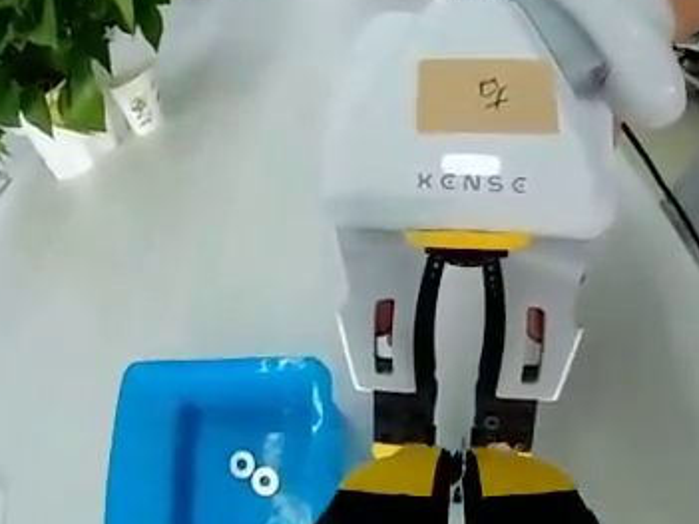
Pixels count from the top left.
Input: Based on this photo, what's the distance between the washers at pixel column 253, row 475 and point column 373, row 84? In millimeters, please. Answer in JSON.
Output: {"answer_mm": 209}
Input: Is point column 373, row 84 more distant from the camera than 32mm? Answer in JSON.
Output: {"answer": true}
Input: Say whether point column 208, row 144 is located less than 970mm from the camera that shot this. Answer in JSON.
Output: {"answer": true}
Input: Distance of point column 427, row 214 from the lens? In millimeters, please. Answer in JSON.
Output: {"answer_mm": 76}
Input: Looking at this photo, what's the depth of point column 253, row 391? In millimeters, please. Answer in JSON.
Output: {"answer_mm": 212}
